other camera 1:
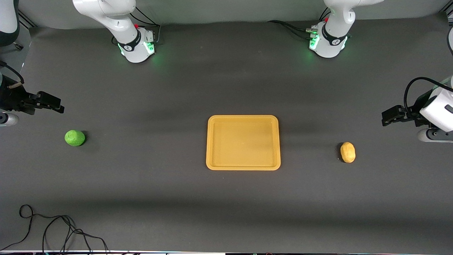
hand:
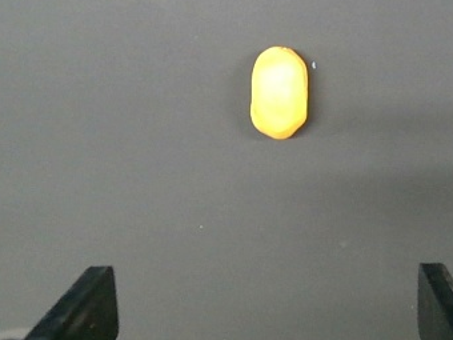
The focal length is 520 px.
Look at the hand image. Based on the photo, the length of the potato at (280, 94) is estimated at 92mm.
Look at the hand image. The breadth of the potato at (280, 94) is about 60mm.
